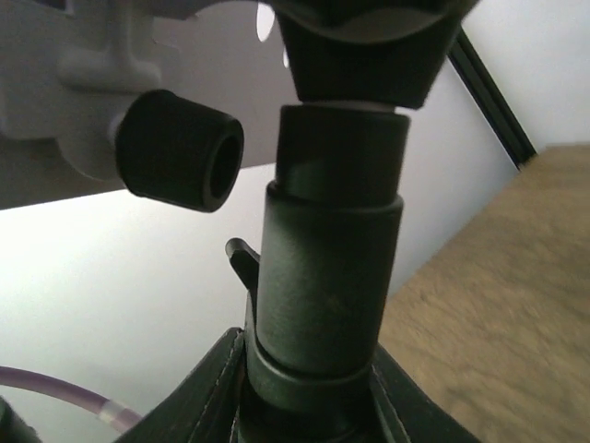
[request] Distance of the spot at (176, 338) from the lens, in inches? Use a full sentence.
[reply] The spot at (176, 338) has a depth from the camera of 23.3 inches.
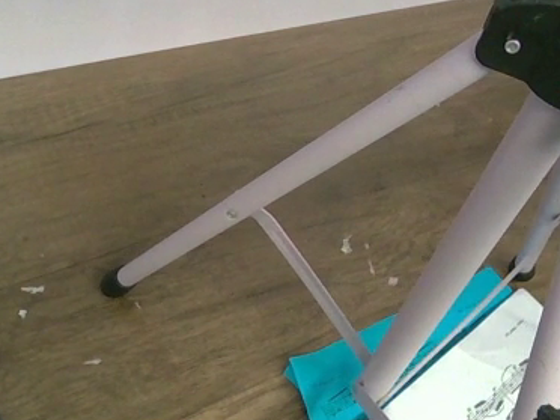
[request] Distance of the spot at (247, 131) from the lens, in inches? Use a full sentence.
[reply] The spot at (247, 131) has a depth from the camera of 21.3 inches.
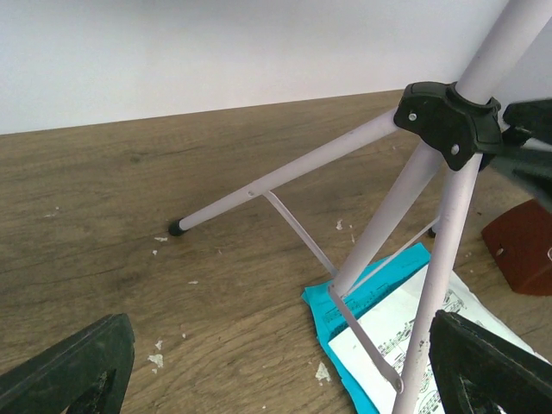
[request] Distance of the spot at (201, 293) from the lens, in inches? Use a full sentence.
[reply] The spot at (201, 293) has a depth from the camera of 14.7 inches.
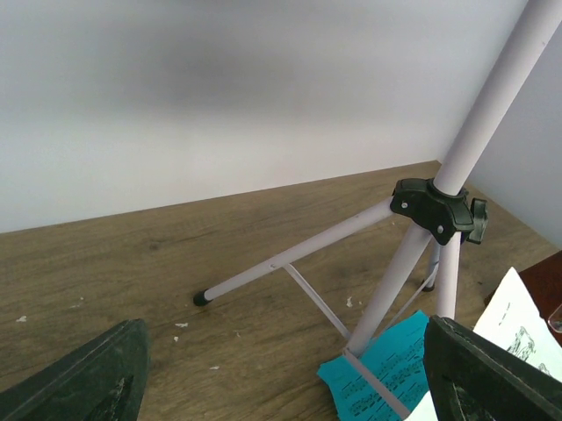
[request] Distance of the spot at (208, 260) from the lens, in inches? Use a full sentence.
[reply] The spot at (208, 260) has a depth from the camera of 20.4 inches.
